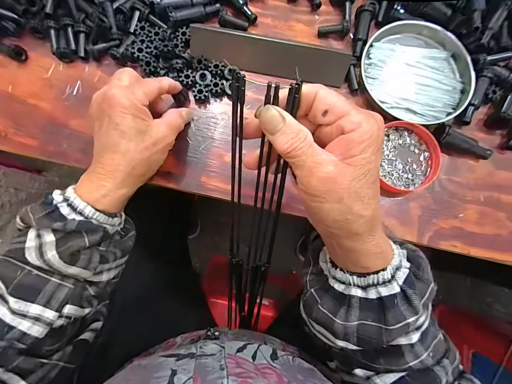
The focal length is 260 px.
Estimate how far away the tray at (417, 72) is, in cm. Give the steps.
Opposite edges: (361, 72), (475, 72)
True size: about 14.1 cm
Apparent size = 475 - 361 = 114 px
Distance = focal length * true size / apparent size = 260 * 14.1 / 114 = 32.2 cm
